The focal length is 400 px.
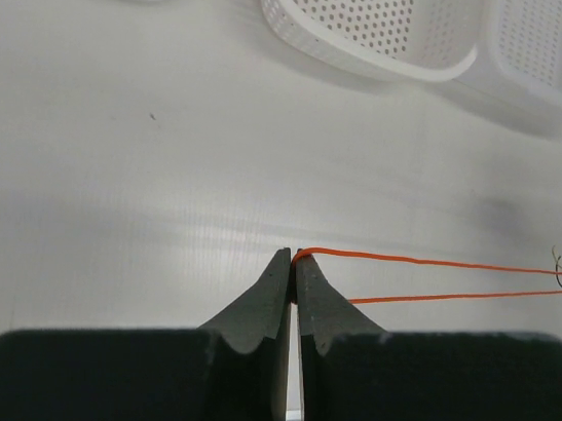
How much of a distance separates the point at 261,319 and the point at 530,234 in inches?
21.97

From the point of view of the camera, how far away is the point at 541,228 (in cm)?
53.4

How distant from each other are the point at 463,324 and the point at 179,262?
0.35m

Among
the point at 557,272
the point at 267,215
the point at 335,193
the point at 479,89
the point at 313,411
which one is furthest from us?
the point at 557,272

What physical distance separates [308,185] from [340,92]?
0.11 metres

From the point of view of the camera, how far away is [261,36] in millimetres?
413

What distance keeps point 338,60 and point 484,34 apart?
0.15 metres

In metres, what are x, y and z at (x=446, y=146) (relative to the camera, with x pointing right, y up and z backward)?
(0.200, 0.078, -0.486)

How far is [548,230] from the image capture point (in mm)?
537

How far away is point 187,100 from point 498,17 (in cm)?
31.5

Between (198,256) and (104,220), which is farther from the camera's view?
(198,256)

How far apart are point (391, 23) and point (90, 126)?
0.35 metres

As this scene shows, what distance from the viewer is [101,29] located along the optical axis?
36.3 centimetres

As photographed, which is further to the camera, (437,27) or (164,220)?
(437,27)

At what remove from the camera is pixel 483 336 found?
0.03 m

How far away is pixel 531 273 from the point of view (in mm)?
524

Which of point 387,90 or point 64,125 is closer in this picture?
point 64,125

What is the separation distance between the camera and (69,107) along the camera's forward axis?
0.35 m

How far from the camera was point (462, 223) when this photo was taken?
48.8 centimetres

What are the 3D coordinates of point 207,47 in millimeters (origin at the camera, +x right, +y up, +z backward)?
(-75, 159, -395)

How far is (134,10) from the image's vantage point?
373mm

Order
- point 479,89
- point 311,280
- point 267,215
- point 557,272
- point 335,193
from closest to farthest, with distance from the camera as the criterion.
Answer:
1. point 311,280
2. point 267,215
3. point 335,193
4. point 479,89
5. point 557,272

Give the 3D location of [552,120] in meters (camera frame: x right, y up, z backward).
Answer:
(0.361, 0.120, -0.523)
